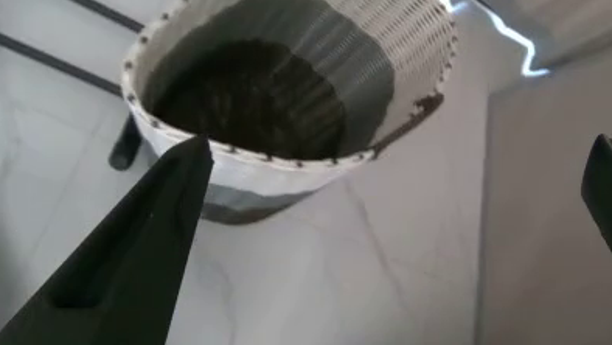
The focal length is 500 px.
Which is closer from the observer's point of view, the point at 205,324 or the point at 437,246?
the point at 205,324

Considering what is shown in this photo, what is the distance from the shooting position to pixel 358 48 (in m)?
0.935

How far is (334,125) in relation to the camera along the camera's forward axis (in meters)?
1.042

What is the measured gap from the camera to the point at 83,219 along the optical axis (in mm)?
909

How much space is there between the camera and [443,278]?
4.016ft

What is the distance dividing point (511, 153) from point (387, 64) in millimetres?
626

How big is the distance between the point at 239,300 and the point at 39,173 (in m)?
0.417

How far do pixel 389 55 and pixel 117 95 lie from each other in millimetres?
519

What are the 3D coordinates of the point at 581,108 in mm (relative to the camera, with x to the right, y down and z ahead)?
(710, -167, 1217)

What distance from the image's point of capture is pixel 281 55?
3.307ft

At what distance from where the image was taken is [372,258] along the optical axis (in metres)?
1.147

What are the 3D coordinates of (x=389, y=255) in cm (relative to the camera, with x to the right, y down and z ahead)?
(19.8, 19.5, 117.3)

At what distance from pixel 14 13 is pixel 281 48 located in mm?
478

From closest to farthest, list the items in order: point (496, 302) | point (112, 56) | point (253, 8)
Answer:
point (253, 8) < point (112, 56) < point (496, 302)

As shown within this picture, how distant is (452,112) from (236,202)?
2.699 ft

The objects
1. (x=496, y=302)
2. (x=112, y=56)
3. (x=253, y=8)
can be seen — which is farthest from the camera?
(x=496, y=302)

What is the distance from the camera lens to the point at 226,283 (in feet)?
3.236

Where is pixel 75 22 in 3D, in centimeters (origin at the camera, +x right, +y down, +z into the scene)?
(-43.3, -28.5, 99.2)

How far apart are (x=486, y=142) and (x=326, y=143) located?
0.626m

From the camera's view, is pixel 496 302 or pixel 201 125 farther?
pixel 496 302

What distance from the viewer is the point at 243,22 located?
0.885m

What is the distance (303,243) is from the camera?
1.082 meters

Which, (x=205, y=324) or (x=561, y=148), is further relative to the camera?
(x=561, y=148)
